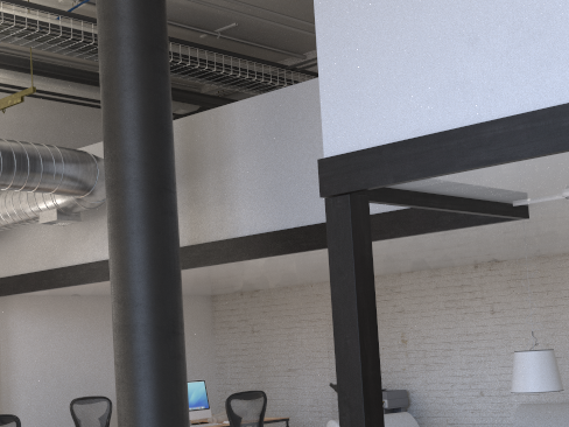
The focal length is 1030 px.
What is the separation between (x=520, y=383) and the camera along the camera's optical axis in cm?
860

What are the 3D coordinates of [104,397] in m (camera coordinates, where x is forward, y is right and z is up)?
(11.73, -2.07, -2.11)

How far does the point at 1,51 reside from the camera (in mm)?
12031

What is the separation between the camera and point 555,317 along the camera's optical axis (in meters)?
10.7

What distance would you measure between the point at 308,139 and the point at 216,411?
6803 mm

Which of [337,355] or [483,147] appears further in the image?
[337,355]

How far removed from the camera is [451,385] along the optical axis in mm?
11467

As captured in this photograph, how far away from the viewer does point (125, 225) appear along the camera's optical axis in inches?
292

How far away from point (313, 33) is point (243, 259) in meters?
3.81

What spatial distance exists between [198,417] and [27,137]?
395cm

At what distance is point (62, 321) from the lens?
12151 millimetres

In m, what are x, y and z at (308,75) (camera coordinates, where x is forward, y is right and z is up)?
(12.79, 0.29, 1.68)

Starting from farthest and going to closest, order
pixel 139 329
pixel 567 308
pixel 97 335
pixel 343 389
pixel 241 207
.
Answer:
pixel 97 335 > pixel 567 308 > pixel 241 207 > pixel 139 329 > pixel 343 389

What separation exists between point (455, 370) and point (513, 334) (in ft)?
2.72

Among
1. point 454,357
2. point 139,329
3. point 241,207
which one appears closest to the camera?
point 139,329

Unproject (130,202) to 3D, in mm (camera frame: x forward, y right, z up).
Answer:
(7433, -1113, 79)

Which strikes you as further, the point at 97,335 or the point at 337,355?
the point at 97,335

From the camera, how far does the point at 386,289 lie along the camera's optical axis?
1214cm

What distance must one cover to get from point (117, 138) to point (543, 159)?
352cm

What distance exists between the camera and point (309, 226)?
785 cm

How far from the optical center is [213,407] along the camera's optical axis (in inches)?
543

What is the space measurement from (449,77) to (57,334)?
8319 millimetres

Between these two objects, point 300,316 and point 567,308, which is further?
point 300,316
